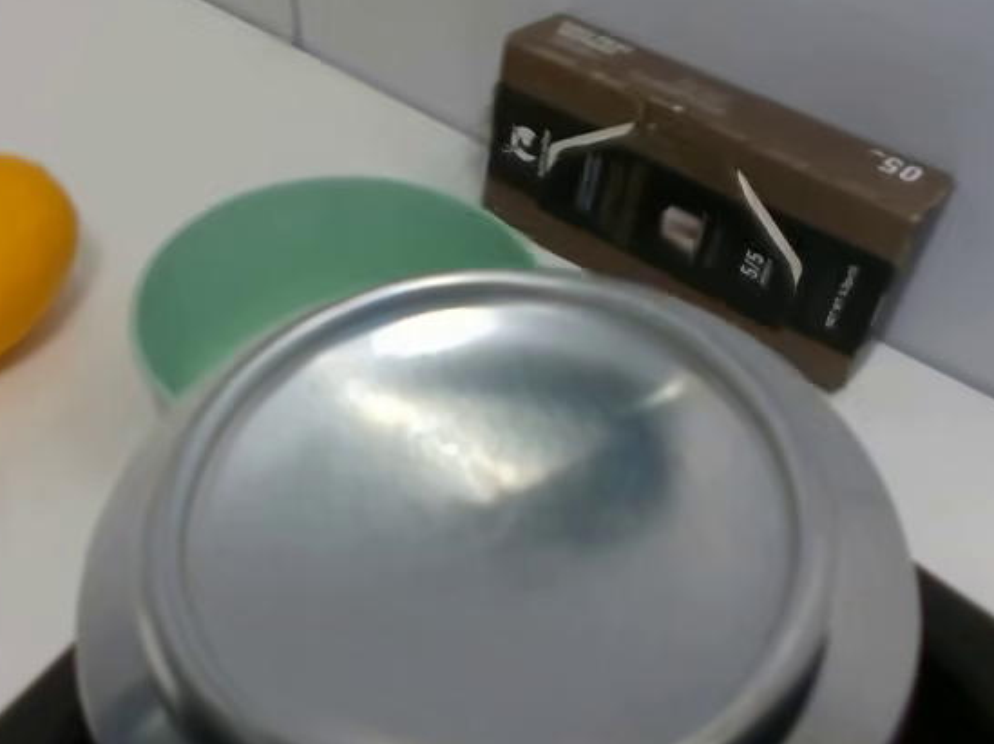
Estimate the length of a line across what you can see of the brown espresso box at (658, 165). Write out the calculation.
Actual span ≈ 13.8 cm
Endpoints: (498, 85), (899, 287)
Span in pixels = √((899 − 498)² + (287 − 85)²) = 449 px
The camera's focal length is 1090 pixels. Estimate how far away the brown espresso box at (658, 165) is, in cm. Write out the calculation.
Depth = focal length × actual span ÷ span in pixels = 1090 × 13.8 ÷ 449 = 33.5 cm
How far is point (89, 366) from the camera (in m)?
0.341
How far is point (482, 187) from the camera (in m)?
0.408
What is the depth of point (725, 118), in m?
0.314
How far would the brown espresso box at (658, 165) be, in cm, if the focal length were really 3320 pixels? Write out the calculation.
Depth = focal length × actual span ÷ span in pixels = 3320 × 13.8 ÷ 449 = 102.0 cm
